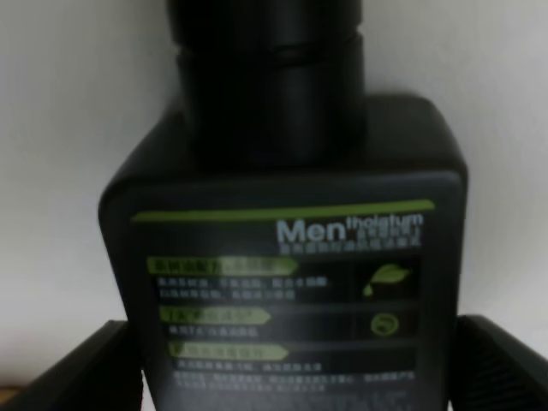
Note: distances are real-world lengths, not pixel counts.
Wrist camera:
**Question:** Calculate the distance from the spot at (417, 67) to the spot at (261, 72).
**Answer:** 1.9 inches

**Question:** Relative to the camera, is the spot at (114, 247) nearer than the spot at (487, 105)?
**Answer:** yes

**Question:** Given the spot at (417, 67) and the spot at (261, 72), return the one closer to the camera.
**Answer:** the spot at (261, 72)

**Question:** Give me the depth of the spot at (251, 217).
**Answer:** 3.6 inches

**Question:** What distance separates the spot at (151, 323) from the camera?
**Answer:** 4.3 inches

